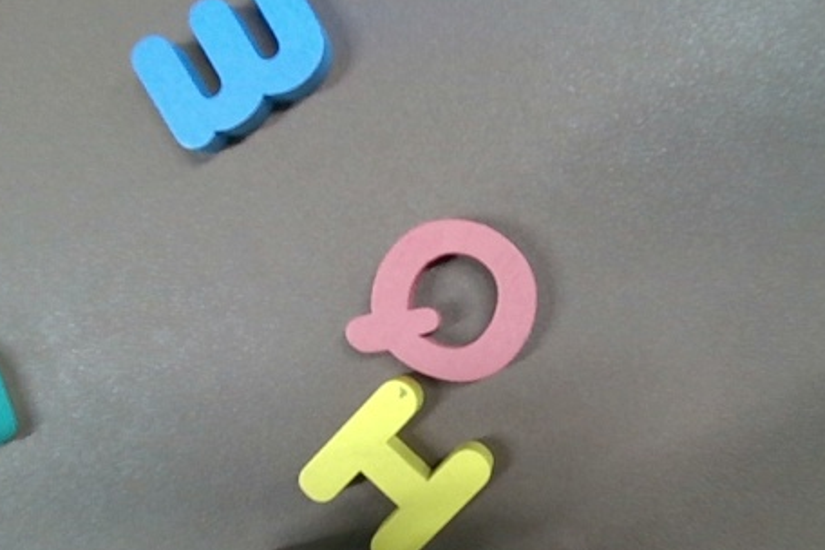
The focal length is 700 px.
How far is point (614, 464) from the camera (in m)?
0.147
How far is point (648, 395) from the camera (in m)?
0.145
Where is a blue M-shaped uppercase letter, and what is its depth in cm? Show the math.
Location: (257, 82)
Edge pixels: (158, 109), (311, 9)
Apparent span = √((311 − 158)² + (109 − 9)²) = 183 px
Real span ≈ 3.6 cm
Depth = focal length × real span ÷ apparent span = 700 × 3.6 ÷ 183 = 13.8 cm
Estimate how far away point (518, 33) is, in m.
0.140
